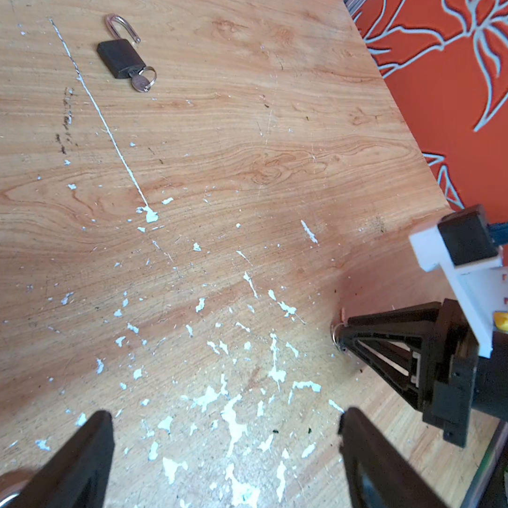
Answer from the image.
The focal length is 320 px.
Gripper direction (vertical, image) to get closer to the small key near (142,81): up.
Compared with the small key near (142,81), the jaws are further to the right in the image.
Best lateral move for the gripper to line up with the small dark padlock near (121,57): left.
